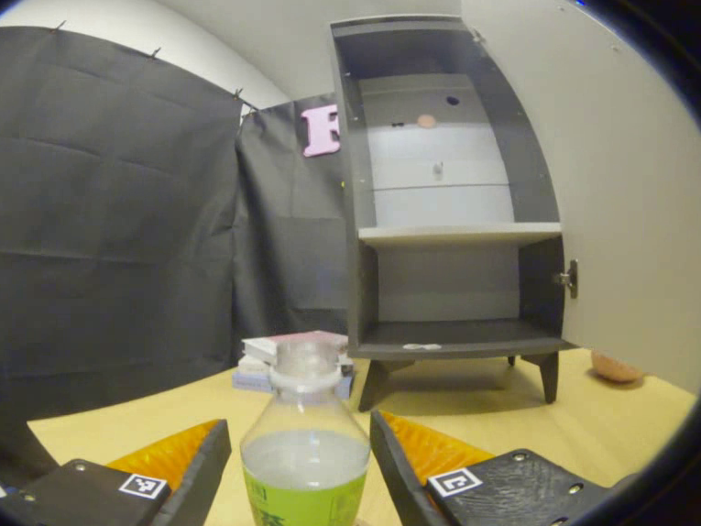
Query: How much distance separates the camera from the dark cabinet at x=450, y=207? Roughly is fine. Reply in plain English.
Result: Looks like 710 mm.
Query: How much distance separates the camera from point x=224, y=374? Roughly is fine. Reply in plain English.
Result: Looks like 648 mm.
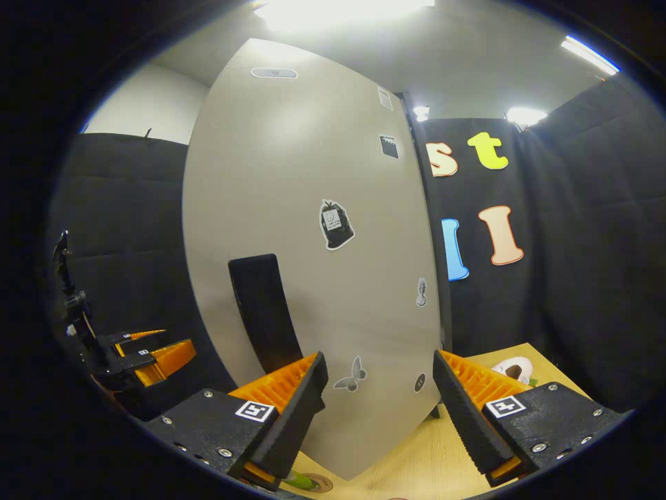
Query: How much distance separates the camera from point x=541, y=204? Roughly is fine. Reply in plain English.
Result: Looks like 710 mm.
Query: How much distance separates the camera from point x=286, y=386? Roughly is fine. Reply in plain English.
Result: Looks like 97 mm.
